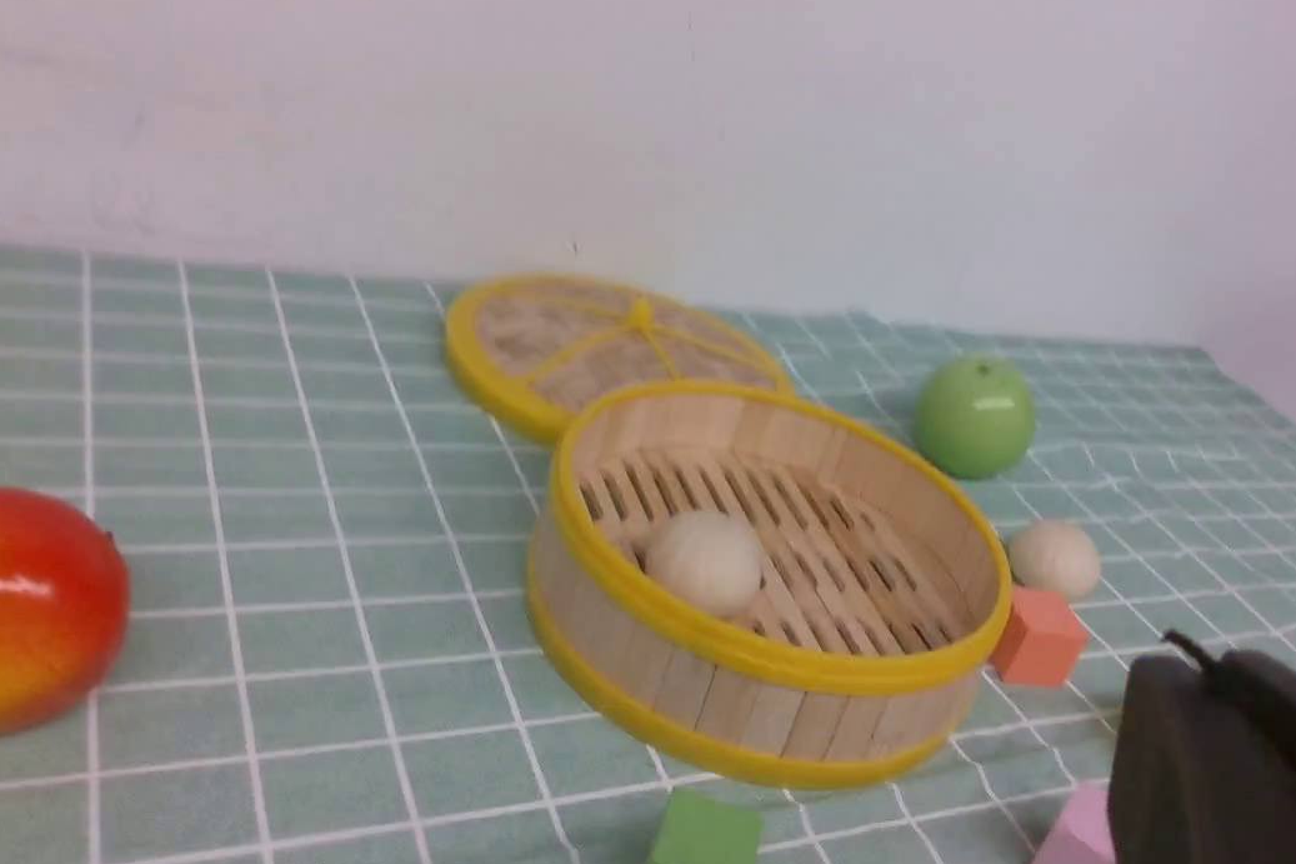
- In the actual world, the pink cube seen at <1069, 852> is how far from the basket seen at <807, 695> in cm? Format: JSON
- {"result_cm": 11.7}
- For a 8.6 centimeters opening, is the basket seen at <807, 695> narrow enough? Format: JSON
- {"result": false}
